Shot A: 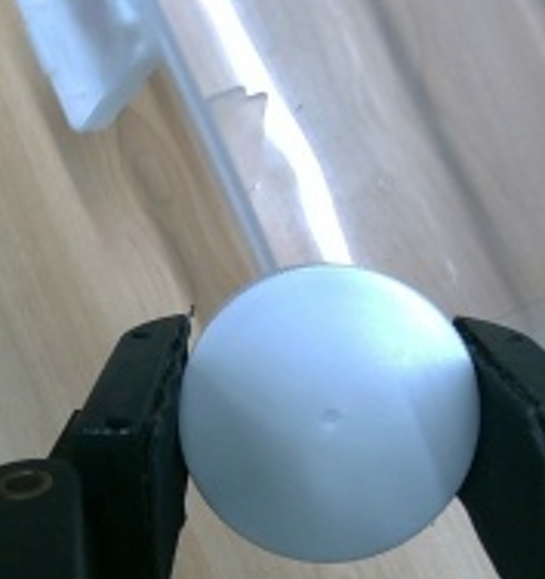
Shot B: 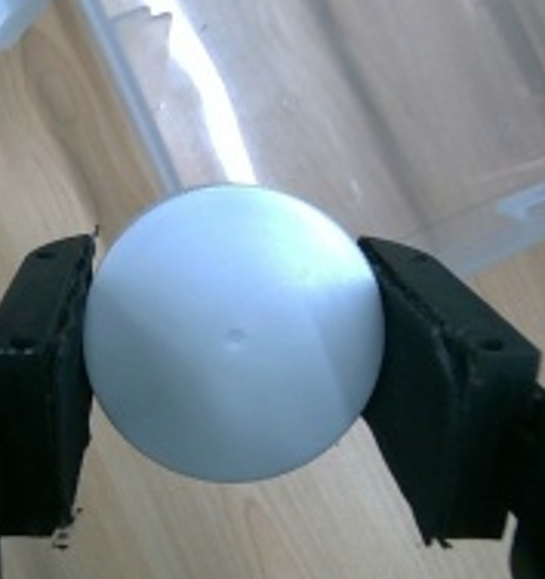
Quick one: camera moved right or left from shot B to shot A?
left
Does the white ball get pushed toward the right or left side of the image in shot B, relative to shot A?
left
